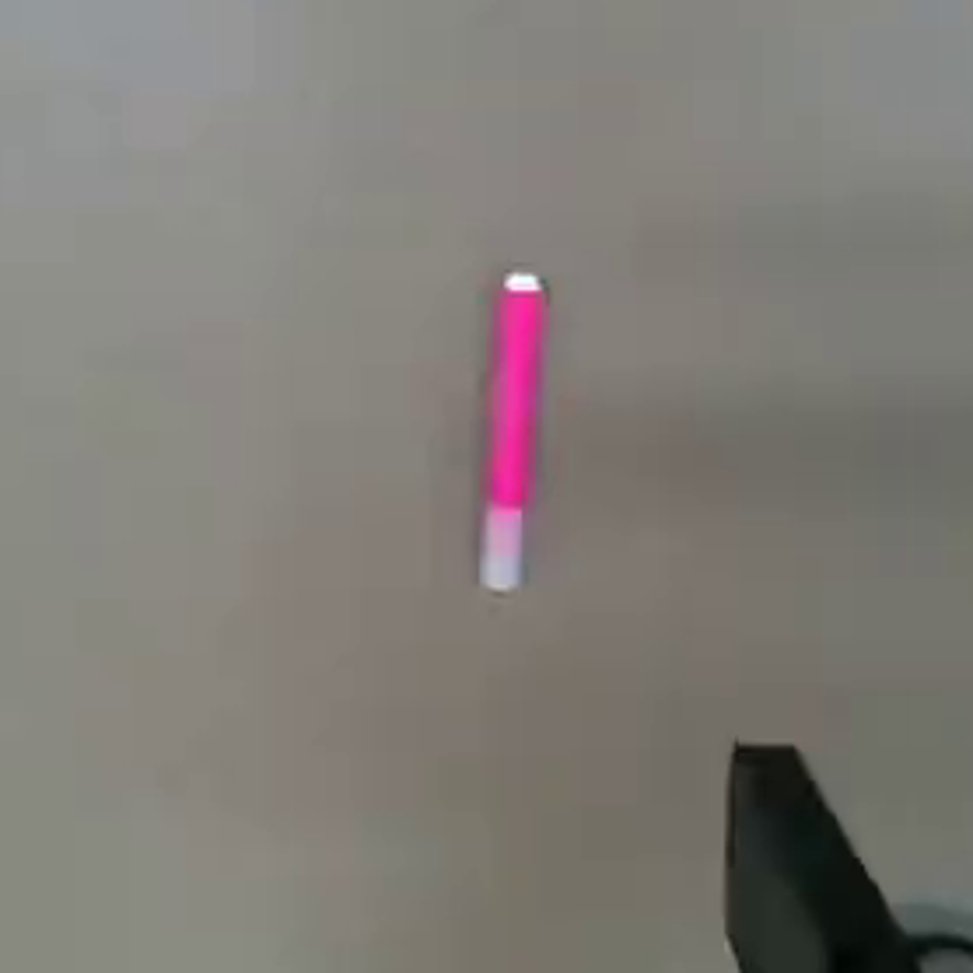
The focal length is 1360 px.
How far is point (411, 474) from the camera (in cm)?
57.2
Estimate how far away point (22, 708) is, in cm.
59.2
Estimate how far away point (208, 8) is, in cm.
54.3
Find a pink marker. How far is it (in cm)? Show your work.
Pixel: (516, 376)
Opposite edges: (501, 589), (523, 275)
Size in pixels = √((523 - 501)² + (589 - 275)²) = 315 px
True size ≈ 13.3 cm
Depth = focal length · true size / size in pixels = 1360 · 13.3 / 315 = 57.4 cm
